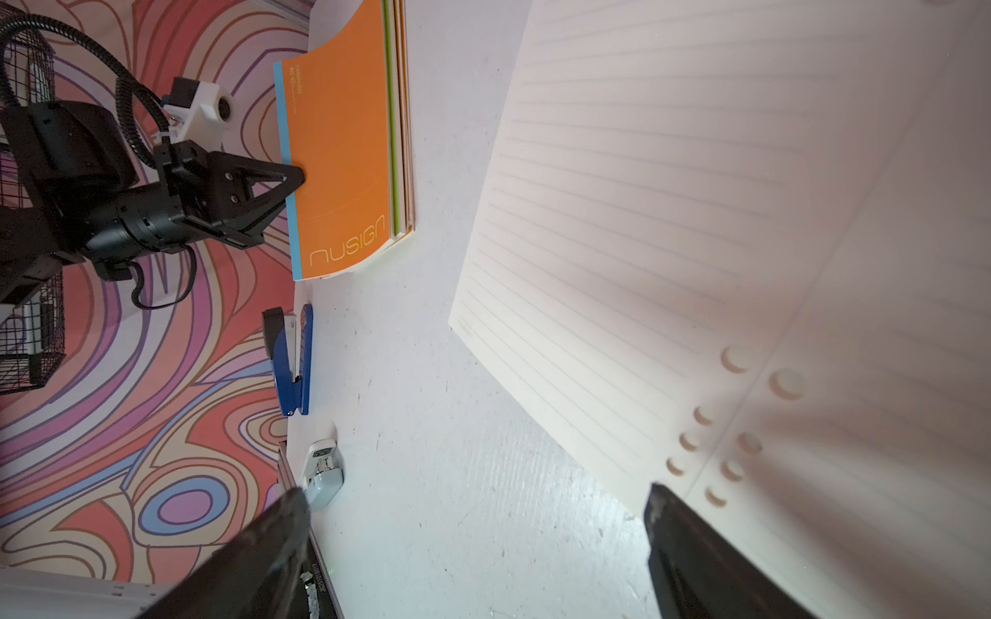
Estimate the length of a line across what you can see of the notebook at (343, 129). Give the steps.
True size ≈ 23.6 cm
Opposite edges: (338, 33), (352, 268)
Apparent size = √((352 − 338)² + (268 − 33)²) = 235 px
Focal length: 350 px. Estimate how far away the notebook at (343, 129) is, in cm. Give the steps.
Depth = focal length × true size / apparent size = 350 × 23.6 / 235 = 35.1 cm
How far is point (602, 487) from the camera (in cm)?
14.3
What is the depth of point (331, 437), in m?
0.421
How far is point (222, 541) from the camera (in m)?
0.640
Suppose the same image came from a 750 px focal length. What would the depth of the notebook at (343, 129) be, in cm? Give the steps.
Depth = focal length × true size / apparent size = 750 × 23.6 / 235 = 75.3 cm
